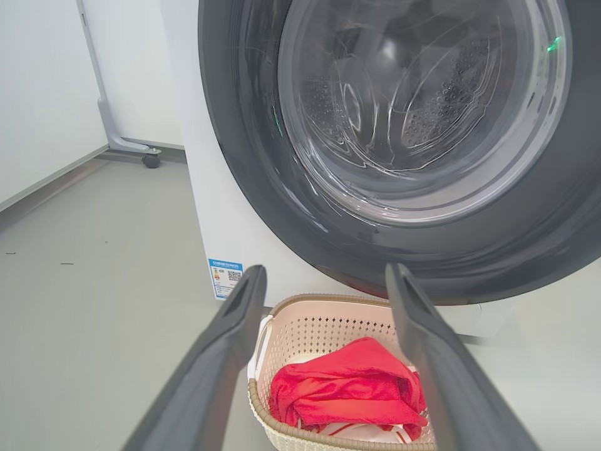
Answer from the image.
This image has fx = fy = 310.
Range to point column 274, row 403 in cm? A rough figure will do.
approx. 42 cm

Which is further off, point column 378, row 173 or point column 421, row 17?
point column 378, row 173

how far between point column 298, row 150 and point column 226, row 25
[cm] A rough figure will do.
approx. 17 cm

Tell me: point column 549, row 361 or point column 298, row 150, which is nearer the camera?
point column 298, row 150

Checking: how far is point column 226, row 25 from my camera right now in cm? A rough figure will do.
approx. 37 cm

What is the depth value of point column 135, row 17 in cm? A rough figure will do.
approx. 97 cm

